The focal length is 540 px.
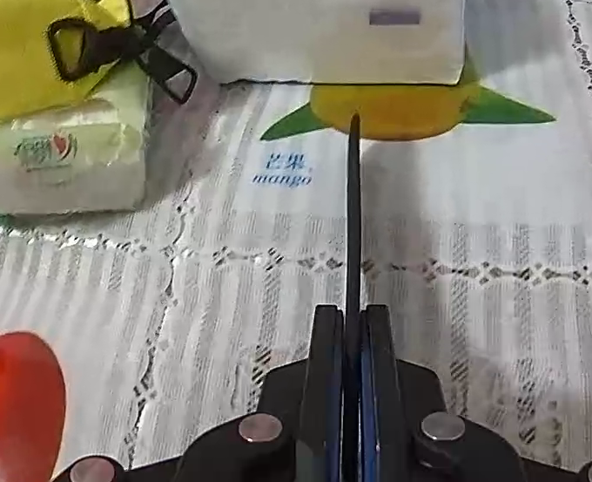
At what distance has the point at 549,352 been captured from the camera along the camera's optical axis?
0.379 feet

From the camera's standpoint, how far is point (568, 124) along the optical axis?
0.480 ft

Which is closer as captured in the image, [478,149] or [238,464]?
[238,464]

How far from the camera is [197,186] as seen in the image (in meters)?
0.159

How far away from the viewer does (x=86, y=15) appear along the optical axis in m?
0.139

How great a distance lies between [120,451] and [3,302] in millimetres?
64

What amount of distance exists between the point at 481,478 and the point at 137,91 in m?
0.138

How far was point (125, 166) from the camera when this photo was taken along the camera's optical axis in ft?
0.470

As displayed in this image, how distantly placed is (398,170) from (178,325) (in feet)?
0.243

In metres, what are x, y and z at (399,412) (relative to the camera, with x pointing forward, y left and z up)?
(0.084, -0.016, -0.028)

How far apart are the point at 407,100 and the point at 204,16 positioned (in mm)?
69

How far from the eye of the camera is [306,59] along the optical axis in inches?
6.40

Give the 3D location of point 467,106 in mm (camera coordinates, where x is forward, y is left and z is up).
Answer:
(156, -53, 41)

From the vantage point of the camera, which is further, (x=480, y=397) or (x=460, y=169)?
(x=460, y=169)

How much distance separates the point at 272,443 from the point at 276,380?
0.021 meters

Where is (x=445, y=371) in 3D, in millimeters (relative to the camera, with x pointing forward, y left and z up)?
(119, -34, -31)

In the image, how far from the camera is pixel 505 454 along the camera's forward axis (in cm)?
7.1

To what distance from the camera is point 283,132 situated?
163mm

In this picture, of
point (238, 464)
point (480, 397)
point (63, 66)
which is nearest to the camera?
point (238, 464)

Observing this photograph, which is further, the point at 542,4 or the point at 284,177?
the point at 542,4

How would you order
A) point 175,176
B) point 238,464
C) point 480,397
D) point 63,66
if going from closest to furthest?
1. point 238,464
2. point 480,397
3. point 63,66
4. point 175,176

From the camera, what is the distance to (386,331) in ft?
0.354

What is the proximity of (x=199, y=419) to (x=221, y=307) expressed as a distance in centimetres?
3.0
